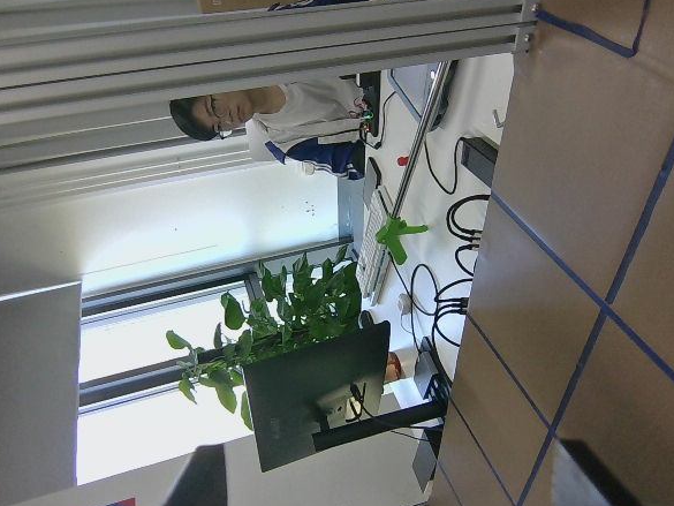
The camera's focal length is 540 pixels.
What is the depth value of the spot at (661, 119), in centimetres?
45.6 cm
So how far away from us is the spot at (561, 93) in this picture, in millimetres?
567 mm
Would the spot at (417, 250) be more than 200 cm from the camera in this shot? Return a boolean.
false
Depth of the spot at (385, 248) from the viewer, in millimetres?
1392 mm
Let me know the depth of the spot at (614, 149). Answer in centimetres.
51.4 cm
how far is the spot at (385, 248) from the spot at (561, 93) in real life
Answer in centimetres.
84.8 cm
